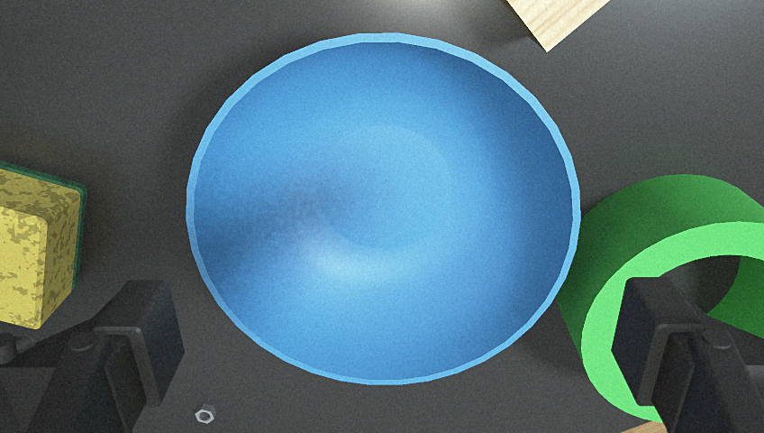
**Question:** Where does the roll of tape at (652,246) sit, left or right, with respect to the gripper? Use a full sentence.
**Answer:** To bring the tool in line with the roll of tape, nudge it right.

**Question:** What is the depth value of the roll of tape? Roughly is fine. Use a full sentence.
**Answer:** In camera coordinates, the roll of tape has a depth of 23 centimeters.

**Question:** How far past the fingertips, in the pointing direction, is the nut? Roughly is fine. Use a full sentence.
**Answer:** The remaining forward travel before the fingers are even with the nut is 14 centimeters.

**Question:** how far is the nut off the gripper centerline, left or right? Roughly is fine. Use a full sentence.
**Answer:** Seen from the wrist camera, the nut is offset from the fingertips by 11 centimeters to the left.

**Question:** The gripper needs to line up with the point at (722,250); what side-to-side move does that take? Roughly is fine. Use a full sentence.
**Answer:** Taken left-right from the claw, the point at (722,250) is located 13 centimeters to the right.

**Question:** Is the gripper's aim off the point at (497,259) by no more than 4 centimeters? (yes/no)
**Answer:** No.

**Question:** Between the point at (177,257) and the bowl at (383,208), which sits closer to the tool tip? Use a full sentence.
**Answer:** Comparing the point at (177,257) with the bowl, the fingertips are nearer to the bowl.

